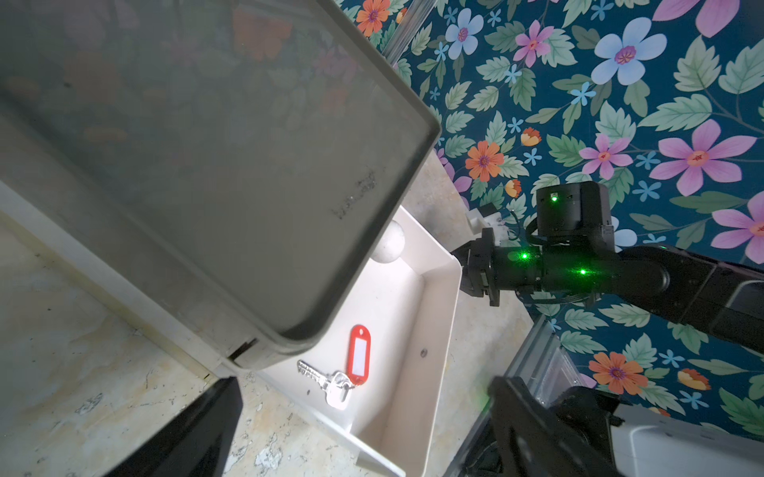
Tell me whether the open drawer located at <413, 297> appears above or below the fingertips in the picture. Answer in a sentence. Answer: The open drawer located at <413, 297> appears above the fingertips in the picture.
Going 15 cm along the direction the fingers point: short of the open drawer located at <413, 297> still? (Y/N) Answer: Y
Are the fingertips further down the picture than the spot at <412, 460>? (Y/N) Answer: N.
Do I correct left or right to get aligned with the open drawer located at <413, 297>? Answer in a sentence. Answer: From the hand's current position, the open drawer located at <413, 297> is to the right.
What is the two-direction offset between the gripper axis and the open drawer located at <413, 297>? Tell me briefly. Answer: You'd move 5.1 cm to the right and 10.8 cm down.
